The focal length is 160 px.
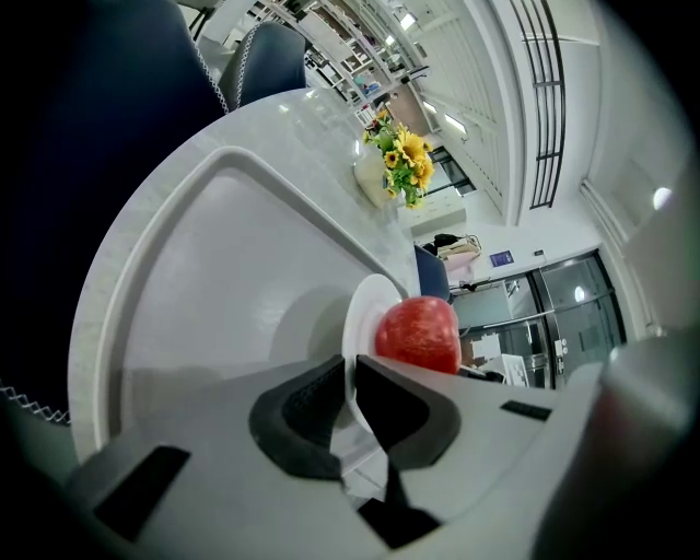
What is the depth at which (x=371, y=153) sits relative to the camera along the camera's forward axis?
1.049 feet

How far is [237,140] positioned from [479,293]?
12.453 ft

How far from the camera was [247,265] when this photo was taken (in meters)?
0.110

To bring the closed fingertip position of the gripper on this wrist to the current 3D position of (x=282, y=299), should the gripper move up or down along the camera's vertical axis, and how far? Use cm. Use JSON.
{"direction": "up", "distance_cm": 3.6}

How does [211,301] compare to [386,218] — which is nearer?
[211,301]

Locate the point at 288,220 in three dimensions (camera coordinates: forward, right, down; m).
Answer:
(0.150, -0.059, -0.056)

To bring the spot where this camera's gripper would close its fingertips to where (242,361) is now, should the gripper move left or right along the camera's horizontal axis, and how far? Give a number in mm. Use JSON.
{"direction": "left", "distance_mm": 78}

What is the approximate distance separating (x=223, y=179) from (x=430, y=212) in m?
4.135

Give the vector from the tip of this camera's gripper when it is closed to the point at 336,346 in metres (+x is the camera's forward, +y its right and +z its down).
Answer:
(0.056, -0.021, 0.018)

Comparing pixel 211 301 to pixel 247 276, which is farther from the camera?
pixel 247 276

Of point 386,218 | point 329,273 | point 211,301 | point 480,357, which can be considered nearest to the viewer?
point 211,301

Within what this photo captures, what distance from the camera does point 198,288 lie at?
0.080 metres

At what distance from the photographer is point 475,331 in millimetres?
2649

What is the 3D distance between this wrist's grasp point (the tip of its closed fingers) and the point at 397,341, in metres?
0.033

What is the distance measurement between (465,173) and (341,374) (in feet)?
18.523

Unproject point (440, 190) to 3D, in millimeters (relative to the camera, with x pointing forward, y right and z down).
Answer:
(3497, 2246, -2146)

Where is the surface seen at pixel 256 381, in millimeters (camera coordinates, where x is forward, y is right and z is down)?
(94, -63, 71)

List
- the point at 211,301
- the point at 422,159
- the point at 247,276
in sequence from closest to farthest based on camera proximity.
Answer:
the point at 211,301 → the point at 247,276 → the point at 422,159

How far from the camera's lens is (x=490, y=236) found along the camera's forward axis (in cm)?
276.3

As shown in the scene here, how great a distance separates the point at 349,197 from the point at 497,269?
3541 mm

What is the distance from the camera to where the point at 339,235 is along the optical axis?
0.197 m

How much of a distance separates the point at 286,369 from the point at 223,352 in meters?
0.050

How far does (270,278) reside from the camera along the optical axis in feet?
0.407

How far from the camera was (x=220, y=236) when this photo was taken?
0.097m

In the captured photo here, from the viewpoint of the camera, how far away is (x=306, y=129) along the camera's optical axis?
23.8 cm

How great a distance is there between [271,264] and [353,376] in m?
0.105

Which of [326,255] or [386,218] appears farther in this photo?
[386,218]
